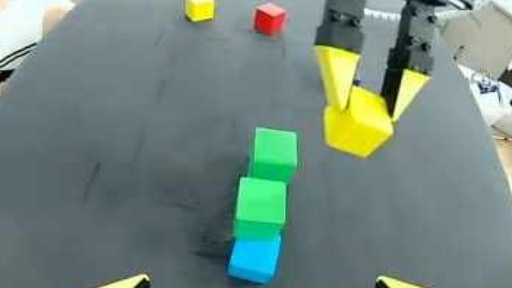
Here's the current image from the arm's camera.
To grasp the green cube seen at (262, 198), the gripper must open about 3.1 centimeters.
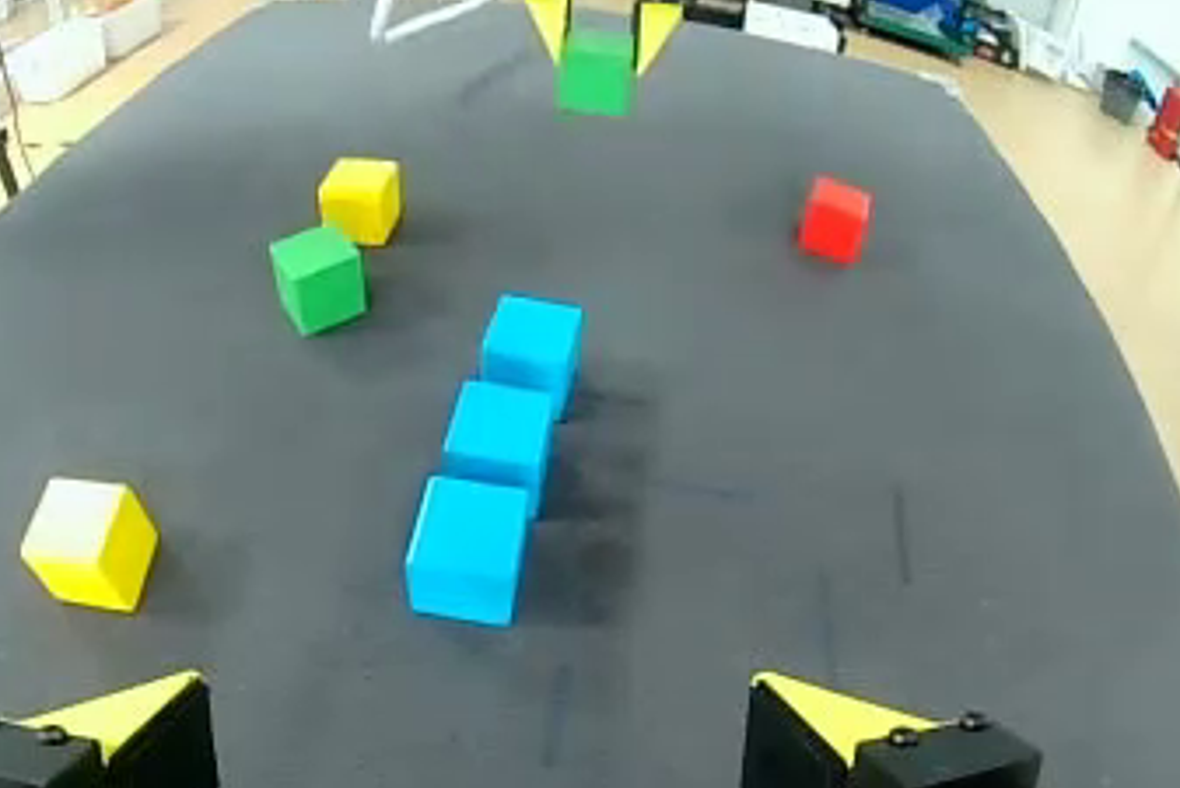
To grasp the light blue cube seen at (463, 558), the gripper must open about 3.0 centimeters.
